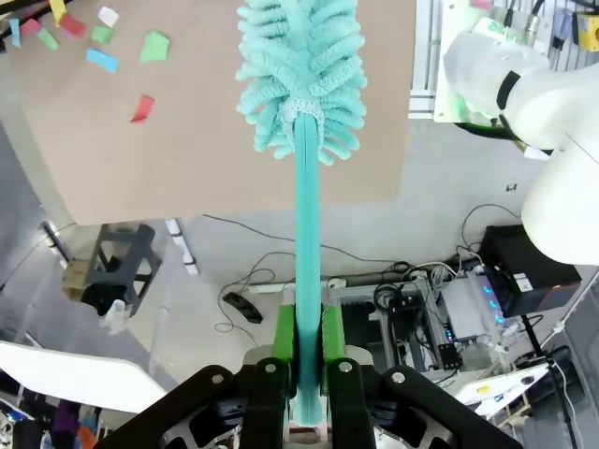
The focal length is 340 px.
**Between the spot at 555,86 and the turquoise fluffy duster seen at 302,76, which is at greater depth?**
It would be the spot at 555,86.

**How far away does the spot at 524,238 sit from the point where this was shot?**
I'd say 167 cm.

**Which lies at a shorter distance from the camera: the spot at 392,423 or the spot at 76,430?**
Looks like the spot at 392,423.

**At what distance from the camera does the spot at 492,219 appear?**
It's 171 cm away.

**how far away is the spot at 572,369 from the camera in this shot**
187 cm.

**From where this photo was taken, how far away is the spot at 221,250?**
184 cm, roughly.

